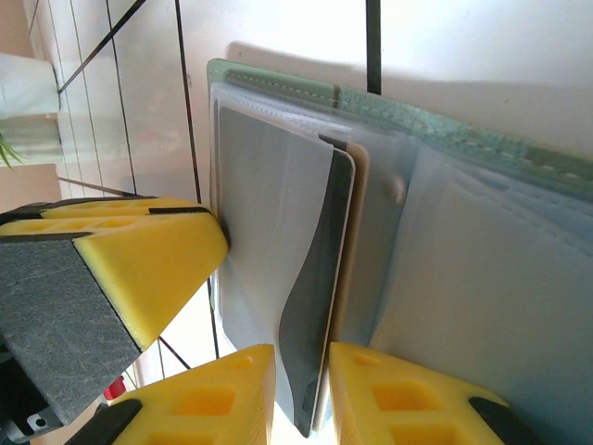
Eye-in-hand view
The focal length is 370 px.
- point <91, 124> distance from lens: 30.8 centimeters
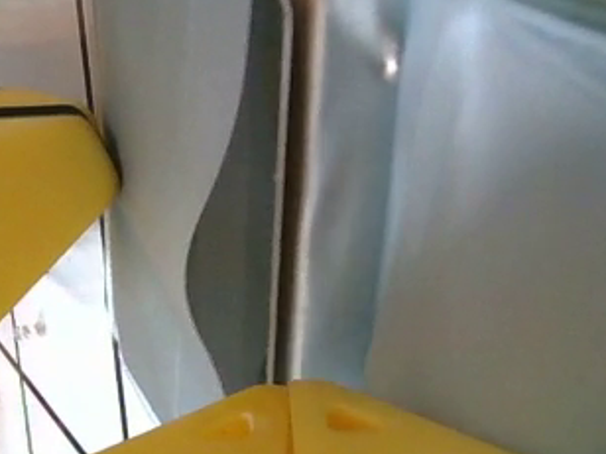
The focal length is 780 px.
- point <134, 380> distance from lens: 17.6 centimeters
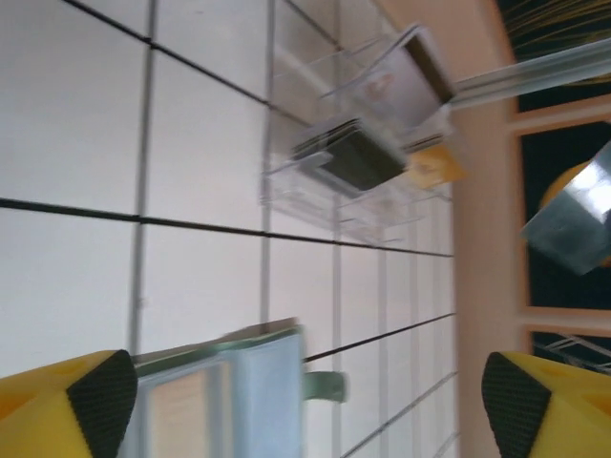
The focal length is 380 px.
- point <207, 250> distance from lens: 23.6 centimeters
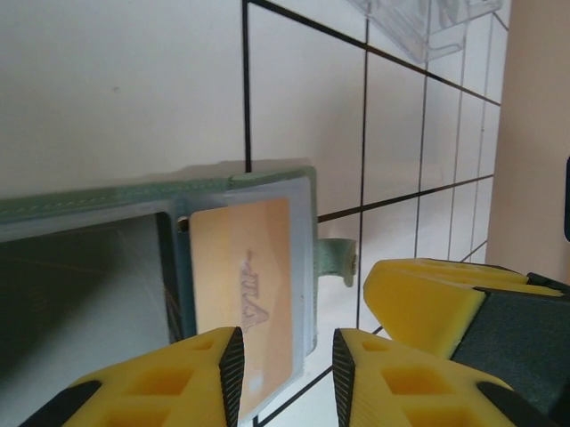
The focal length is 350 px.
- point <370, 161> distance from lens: 23.2 centimeters
